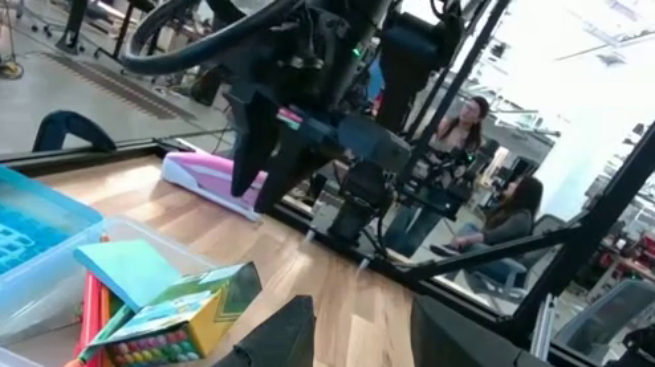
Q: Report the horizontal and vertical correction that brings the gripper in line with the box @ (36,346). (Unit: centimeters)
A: left: 20.9, then down: 10.9
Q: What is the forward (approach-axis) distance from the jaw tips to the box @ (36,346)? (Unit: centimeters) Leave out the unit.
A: 14.9
